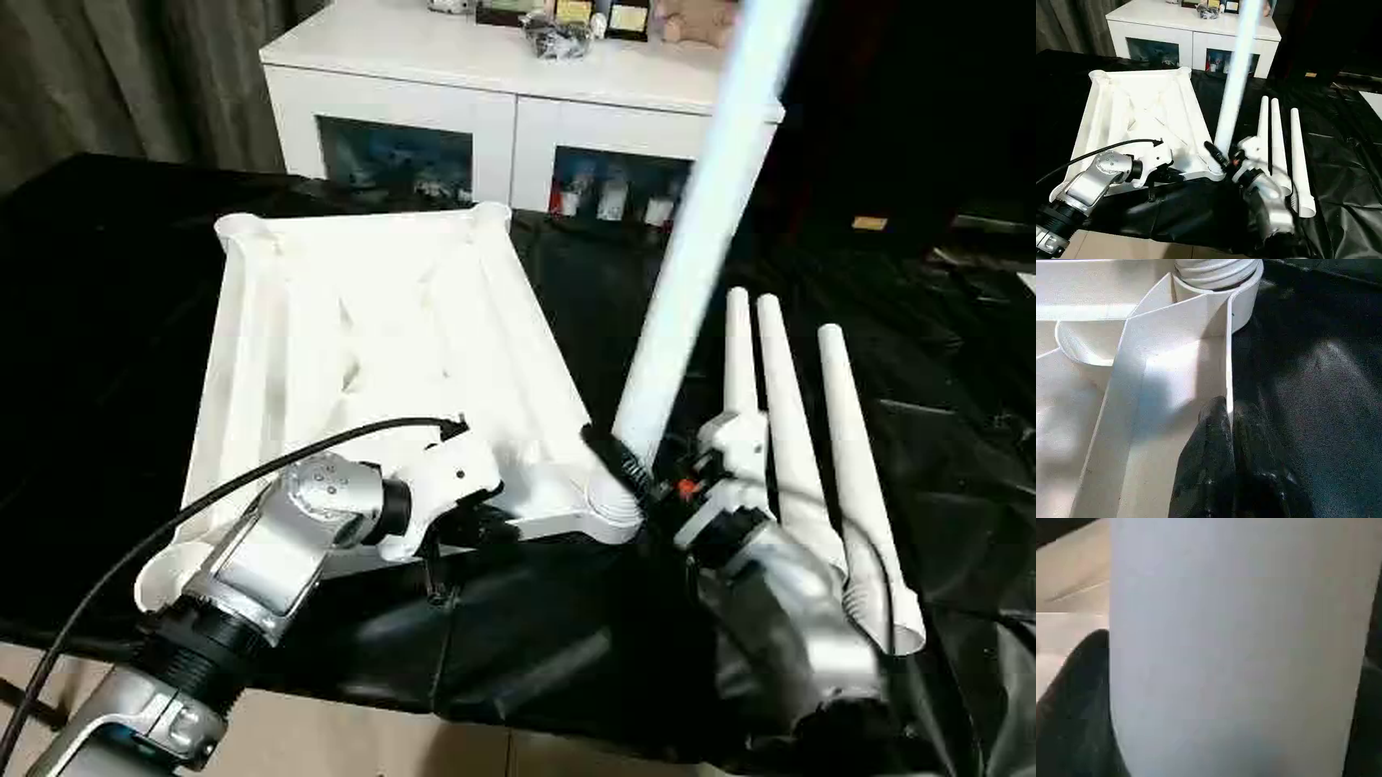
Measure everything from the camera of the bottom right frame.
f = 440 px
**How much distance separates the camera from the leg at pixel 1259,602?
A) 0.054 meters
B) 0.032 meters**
A

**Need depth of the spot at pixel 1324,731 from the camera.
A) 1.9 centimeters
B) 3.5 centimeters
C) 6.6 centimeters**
C

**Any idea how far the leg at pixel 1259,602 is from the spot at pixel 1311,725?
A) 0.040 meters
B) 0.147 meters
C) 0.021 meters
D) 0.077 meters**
C

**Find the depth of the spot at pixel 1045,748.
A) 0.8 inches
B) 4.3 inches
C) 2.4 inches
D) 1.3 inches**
C

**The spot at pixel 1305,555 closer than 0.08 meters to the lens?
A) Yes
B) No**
A

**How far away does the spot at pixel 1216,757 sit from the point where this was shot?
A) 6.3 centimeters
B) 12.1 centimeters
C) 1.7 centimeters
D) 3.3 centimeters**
A

